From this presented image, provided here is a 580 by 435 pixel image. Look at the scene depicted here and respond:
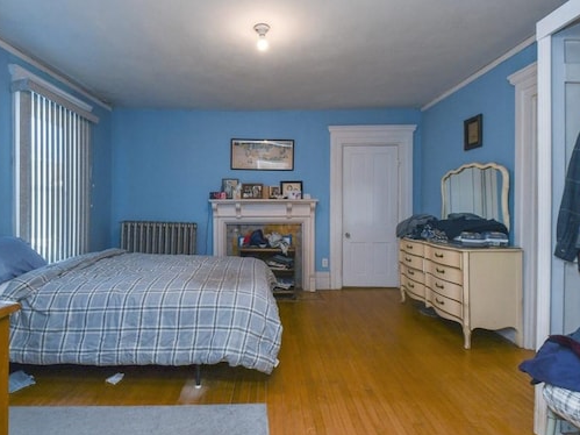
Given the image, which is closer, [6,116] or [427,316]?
[6,116]

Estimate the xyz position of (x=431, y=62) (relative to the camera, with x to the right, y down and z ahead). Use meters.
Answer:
(1.24, -1.37, 3.14)

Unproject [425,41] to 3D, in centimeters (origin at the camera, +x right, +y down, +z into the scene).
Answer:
(104, -135, 273)

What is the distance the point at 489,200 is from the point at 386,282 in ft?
6.05

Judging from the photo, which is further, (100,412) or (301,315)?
(301,315)

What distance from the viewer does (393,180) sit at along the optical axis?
4714mm

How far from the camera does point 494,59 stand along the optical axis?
3.10 metres

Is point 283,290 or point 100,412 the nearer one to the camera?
point 100,412

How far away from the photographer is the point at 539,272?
1702 mm

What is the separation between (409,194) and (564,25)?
10.5ft

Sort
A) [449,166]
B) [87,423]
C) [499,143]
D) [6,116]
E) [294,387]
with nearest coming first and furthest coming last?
[87,423] → [294,387] → [6,116] → [499,143] → [449,166]

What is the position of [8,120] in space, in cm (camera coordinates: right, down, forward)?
(-219, -75, 261)

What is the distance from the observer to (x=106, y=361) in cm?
203

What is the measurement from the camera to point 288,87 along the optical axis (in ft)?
12.1

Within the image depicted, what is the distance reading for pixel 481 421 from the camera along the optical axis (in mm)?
1900

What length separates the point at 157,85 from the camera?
358 centimetres

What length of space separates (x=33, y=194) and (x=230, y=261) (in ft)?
5.78

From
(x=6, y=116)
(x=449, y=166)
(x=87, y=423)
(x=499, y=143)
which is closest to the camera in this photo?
(x=87, y=423)

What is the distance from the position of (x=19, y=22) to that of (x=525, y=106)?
3.77m

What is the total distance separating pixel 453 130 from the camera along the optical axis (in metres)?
3.90

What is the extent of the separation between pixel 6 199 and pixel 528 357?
4.12 metres

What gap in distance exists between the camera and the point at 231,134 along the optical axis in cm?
458

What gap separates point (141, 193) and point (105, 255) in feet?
5.10
